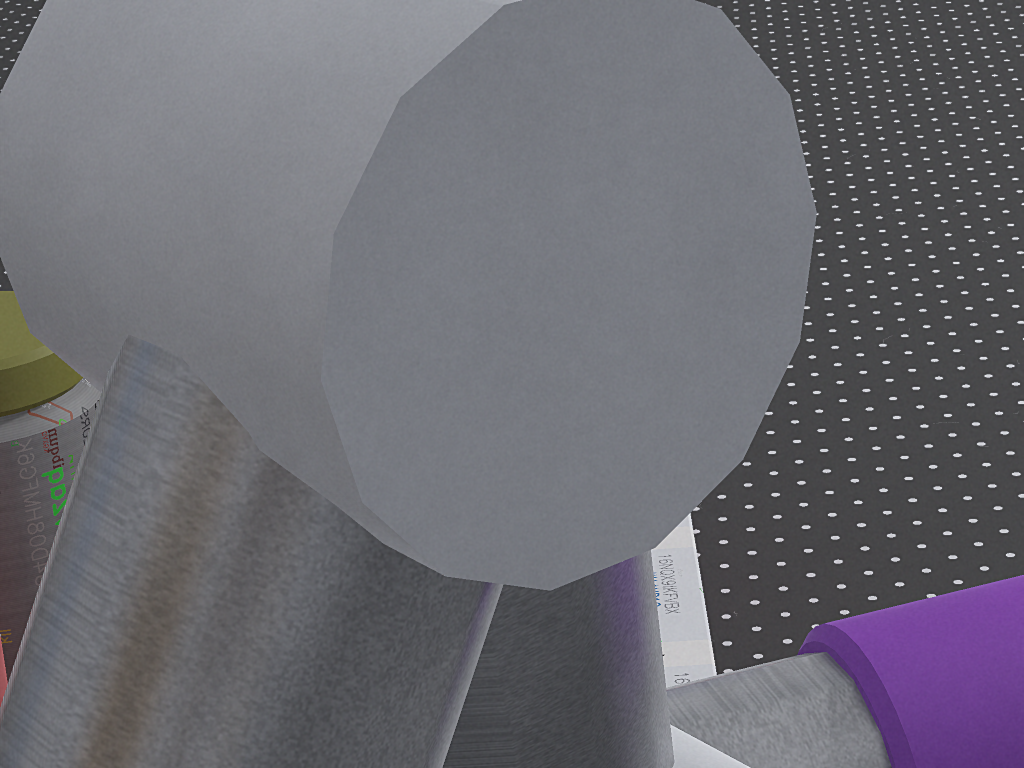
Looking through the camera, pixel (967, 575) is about 84.9 cm away.
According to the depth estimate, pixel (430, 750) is 38.4 cm from the camera.
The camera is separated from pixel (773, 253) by 37.6 cm.
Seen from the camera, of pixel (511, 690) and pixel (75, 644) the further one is pixel (511, 690).
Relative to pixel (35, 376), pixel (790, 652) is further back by 11.5 cm.
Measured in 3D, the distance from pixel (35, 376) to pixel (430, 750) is 33.3 cm.
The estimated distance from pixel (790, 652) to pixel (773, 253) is 44.6 cm.
